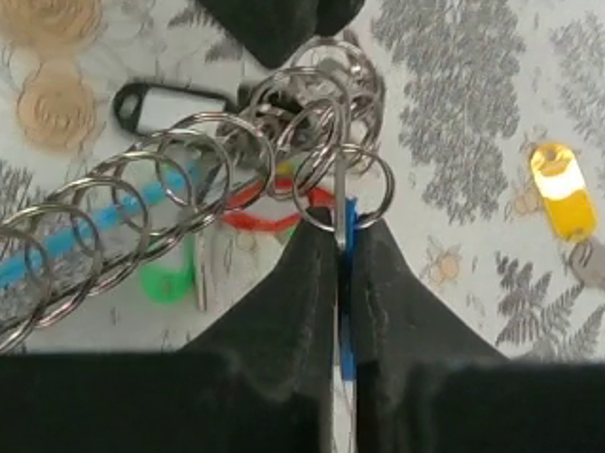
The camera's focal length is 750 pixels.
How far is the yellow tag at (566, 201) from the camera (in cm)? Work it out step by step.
Physical size ≈ 5.0 cm
Edges: (545, 142), (581, 240)
Size in pixels = sqrt((581 - 545)^2 + (240 - 142)^2) = 104 px
Distance = focal length * physical size / size in pixels = 750 * 5.0 / 104 = 36.1 cm
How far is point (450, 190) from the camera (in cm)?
33.0
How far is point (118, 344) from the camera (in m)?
0.247
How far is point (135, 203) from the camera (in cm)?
25.6
